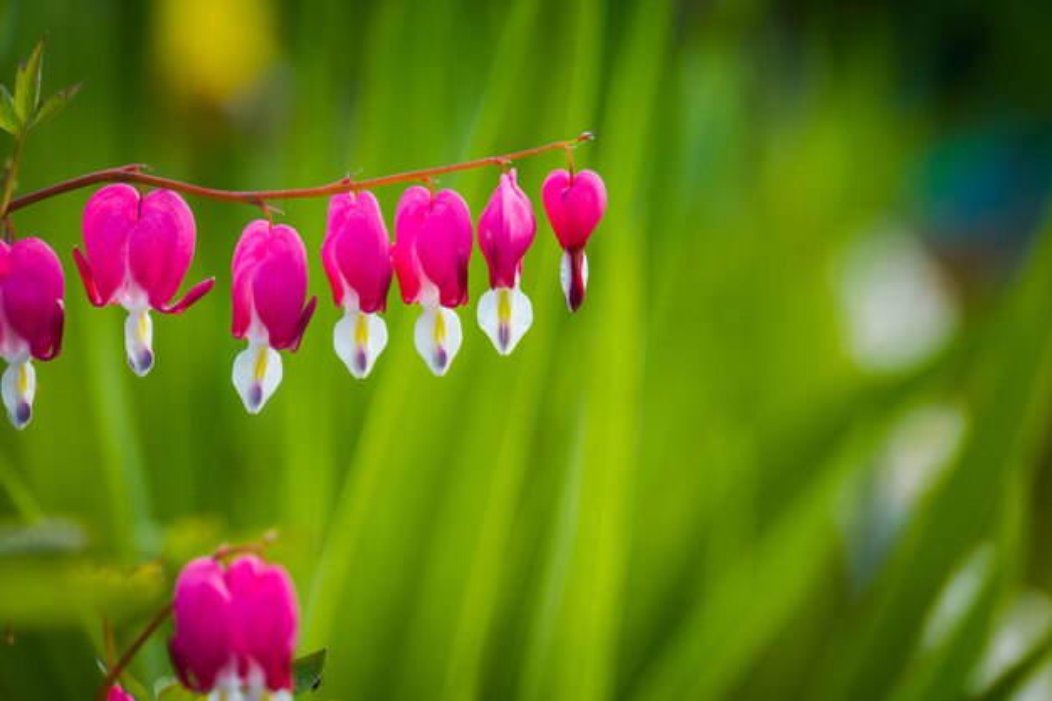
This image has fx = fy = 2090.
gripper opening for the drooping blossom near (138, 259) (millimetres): 18
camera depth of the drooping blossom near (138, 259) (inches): 12.9
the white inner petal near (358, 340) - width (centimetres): 0.8
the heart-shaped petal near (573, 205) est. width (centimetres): 1.0
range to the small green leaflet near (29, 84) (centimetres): 32.3
